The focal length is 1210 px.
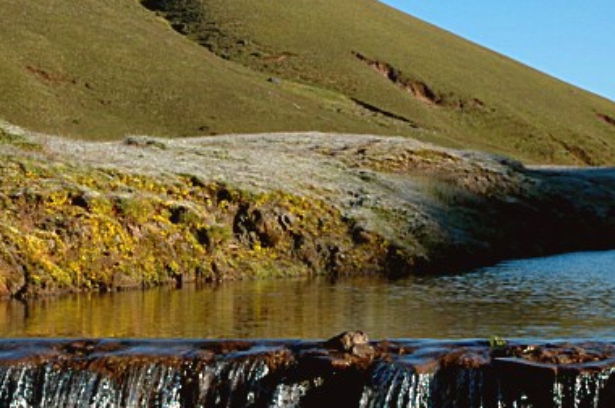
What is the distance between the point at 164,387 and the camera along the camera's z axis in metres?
16.5

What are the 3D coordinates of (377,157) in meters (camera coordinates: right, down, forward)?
(2.99, -1.96, 51.34)

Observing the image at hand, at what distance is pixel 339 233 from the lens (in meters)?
39.5

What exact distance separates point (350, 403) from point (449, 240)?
89.5 feet

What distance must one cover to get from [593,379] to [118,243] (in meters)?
20.2

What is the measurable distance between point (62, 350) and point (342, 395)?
14.6 ft

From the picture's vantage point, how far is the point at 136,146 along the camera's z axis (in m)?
45.8

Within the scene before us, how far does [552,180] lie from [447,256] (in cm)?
1809

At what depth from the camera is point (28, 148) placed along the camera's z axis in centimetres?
3807

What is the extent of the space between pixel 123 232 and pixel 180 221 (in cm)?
238

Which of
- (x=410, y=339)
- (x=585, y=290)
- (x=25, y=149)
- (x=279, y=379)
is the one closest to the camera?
(x=279, y=379)

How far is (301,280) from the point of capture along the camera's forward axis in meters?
35.0

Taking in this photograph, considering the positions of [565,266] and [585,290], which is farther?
[565,266]

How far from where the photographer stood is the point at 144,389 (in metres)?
16.5

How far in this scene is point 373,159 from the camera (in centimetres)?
5106

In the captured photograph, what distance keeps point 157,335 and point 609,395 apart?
373 inches

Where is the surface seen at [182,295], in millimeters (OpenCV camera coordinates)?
(-3162, 2307, 30440)

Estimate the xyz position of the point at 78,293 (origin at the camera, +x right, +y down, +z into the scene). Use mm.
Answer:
(-5850, 2296, 30843)

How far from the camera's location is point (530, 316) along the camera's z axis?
24.8 metres

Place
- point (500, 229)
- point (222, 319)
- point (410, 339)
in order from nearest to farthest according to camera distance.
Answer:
1. point (410, 339)
2. point (222, 319)
3. point (500, 229)

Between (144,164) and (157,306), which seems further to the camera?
(144,164)

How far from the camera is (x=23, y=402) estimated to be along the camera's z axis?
16.6m

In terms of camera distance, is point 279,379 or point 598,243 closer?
point 279,379
